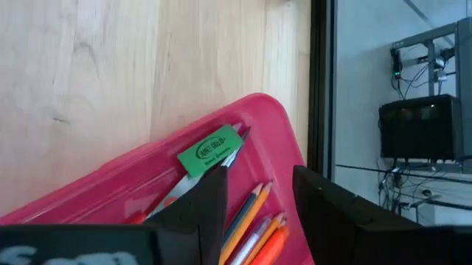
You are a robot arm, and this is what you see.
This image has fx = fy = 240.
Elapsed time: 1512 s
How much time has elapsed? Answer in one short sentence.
The elapsed time is 1512 s.

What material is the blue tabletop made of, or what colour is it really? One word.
Tan

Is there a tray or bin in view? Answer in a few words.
Yes, there is one.

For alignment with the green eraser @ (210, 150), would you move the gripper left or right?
left

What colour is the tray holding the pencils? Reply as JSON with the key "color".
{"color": "pink"}

